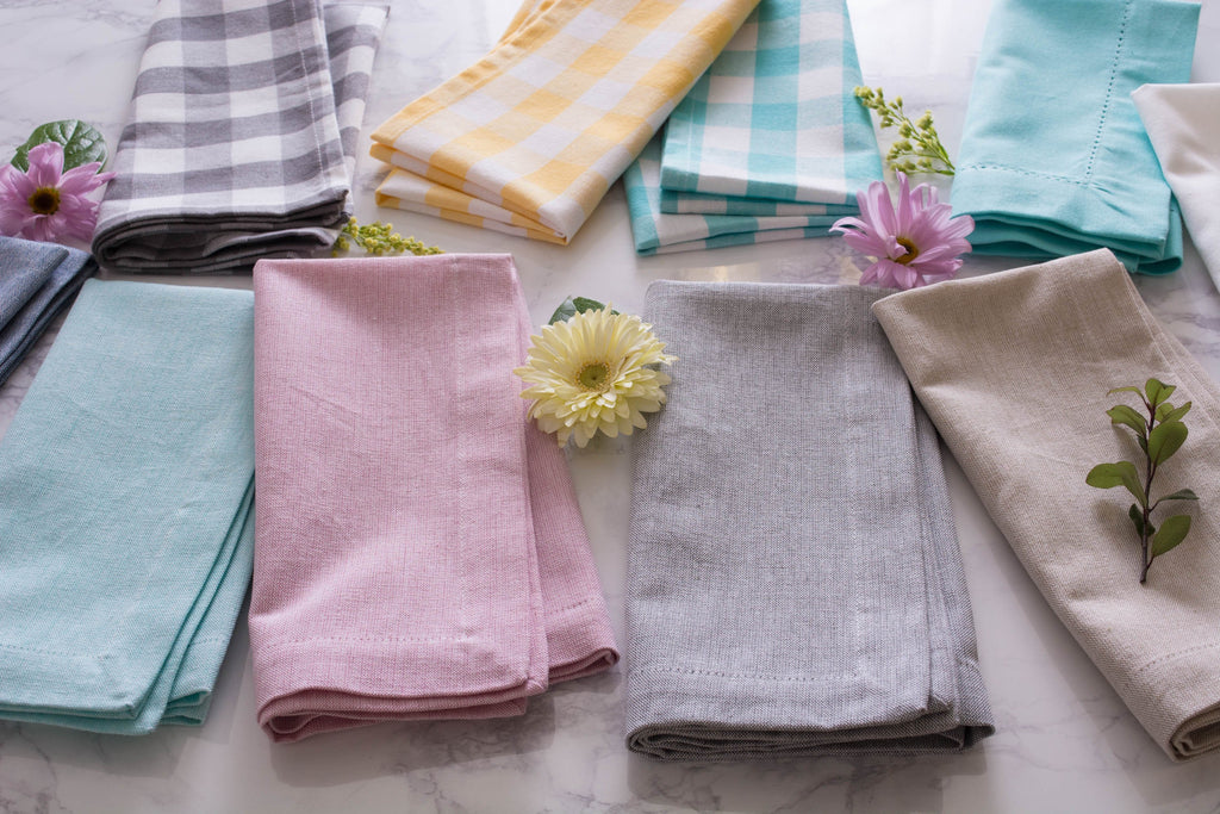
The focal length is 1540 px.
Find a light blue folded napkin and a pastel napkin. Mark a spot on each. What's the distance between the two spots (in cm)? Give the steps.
Light blue folded napkin: at (701, 225), depth ≈ 78.0 cm
Pastel napkin: at (408, 501), depth ≈ 65.7 cm
Gap in the image plane ≈ 18.7 cm
Depth gap = 78.0 - 65.7 = 12.3 cm
Distance = √(gap in the image plane² + depth gap²) = √(18.7² + 12.3²) = 22.4 cm
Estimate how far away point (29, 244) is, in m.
0.758
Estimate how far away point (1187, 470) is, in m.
0.649
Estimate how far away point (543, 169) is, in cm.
79.1
